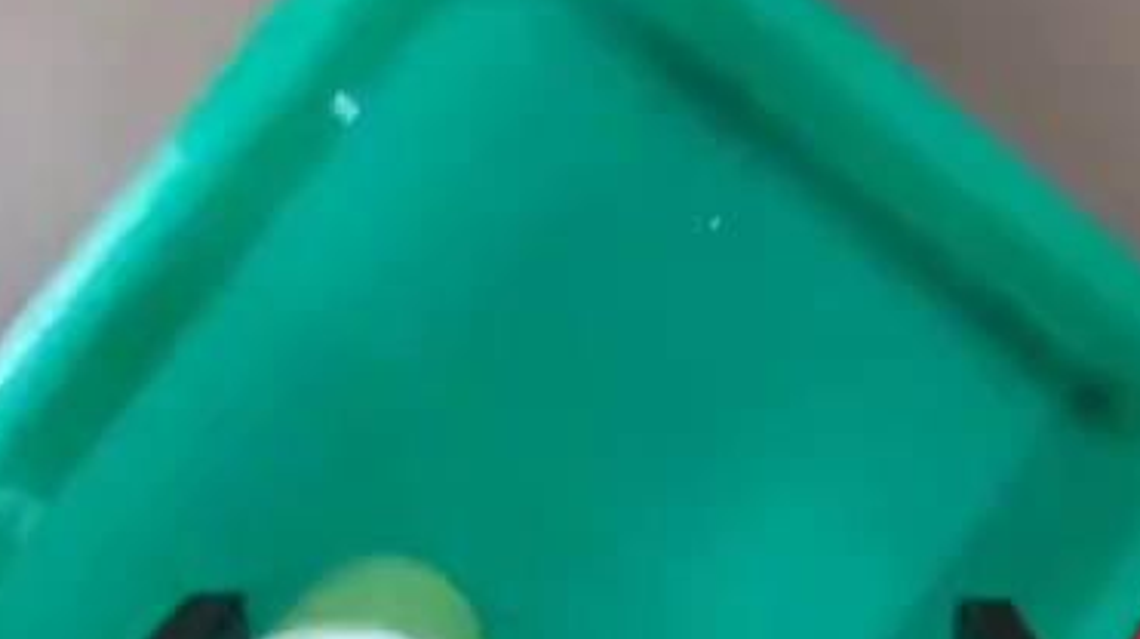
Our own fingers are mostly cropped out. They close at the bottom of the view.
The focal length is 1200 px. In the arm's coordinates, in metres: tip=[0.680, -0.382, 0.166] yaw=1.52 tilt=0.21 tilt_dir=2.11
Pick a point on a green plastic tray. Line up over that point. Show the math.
Green plastic tray: pixel (560, 271)
Spot straight below the gripper: (545, 416)
Offset right in the picture: about 0.004 m
Offset up in the picture: about 0.037 m
Picture right, in the arm's axes = (cos(yaw), sin(yaw)) = (cos(1.52), sin(1.52)) = (0.051, 0.999)
Picture up, in the arm's axes = (-sin(yaw), cos(yaw)) = (-0.999, 0.051)
Move = offset right * picture right + offset up * picture up = 0.004 * (0.051, 0.999) + 0.037 * (-0.999, 0.051) = (-0.037, 0.006) m
Target = tip + move = (0.680, -0.382) + (-0.037, 0.006) = (0.643, -0.376) m
Length of the move = sqrt((-0.037)^2 + 0.006^2) = 0.037 m
Lined up to begin with (within 0.02 m)? 0.037 >= 0.02, so no
